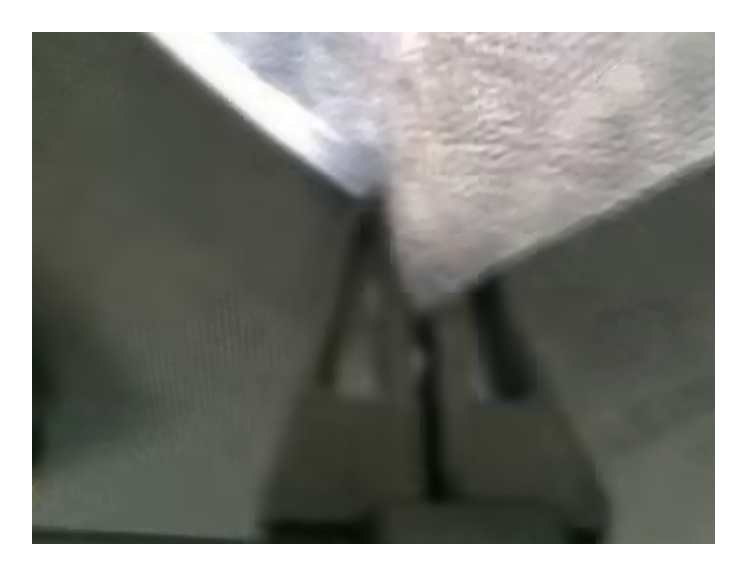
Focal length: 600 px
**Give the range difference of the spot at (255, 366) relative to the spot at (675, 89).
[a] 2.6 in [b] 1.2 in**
[b] 1.2 in

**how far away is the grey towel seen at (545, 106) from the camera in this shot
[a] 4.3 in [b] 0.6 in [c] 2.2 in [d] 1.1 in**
[a] 4.3 in

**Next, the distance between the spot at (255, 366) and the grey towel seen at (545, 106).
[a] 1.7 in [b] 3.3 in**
[b] 3.3 in

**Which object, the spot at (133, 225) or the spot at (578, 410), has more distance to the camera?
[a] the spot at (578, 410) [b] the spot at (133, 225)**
[a] the spot at (578, 410)

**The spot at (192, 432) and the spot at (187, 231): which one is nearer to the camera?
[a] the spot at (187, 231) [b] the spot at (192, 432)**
[a] the spot at (187, 231)

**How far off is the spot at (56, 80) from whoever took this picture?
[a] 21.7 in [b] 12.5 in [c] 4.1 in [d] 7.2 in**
[c] 4.1 in

